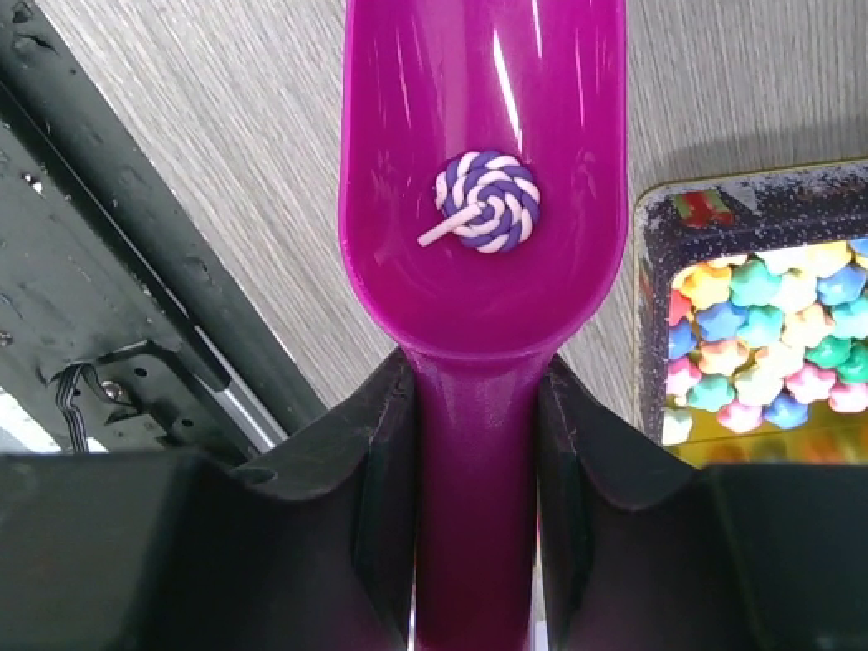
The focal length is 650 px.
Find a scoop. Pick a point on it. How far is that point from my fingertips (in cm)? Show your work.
Where the fingertips would meet: pixel (480, 357), depth ≈ 14.9 cm
Scoop: pixel (487, 19), depth ≈ 13.0 cm
Forward = object depth - fingertip depth = 13.0 - 14.9 = -1.9 cm
Right of the fingertips ≈ 0.2 cm
Down from the fingertips ≈ -7.0 cm
Total distance = sqrt(forward^2 + right^2 + down^2) = sqrt((-1.9)^2 + 0.2^2 + (-7.0)^2) = 7.3 cm
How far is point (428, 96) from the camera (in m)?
0.133
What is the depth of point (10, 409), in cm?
34.5
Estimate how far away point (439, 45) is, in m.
0.132
